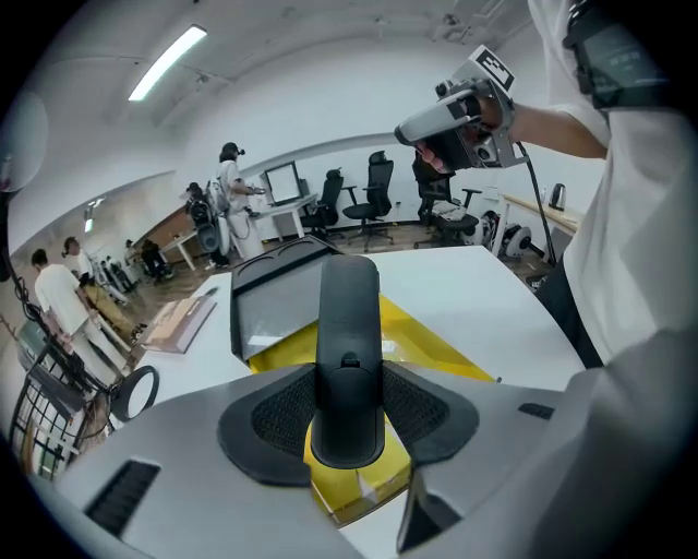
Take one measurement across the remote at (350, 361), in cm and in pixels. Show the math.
Physical size: about 4.2 cm
Edge pixels: (315, 361), (382, 361)
Apparent size = 382 - 315 = 67 px
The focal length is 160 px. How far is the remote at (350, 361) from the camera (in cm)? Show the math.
Depth = focal length * physical size / apparent size = 160 * 4.2 / 67 = 10.0 cm
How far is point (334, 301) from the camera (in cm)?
11.0
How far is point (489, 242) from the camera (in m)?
1.680
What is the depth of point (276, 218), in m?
2.787
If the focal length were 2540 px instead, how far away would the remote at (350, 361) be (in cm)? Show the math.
Depth = focal length * physical size / apparent size = 2540 * 4.2 / 67 = 159.2 cm
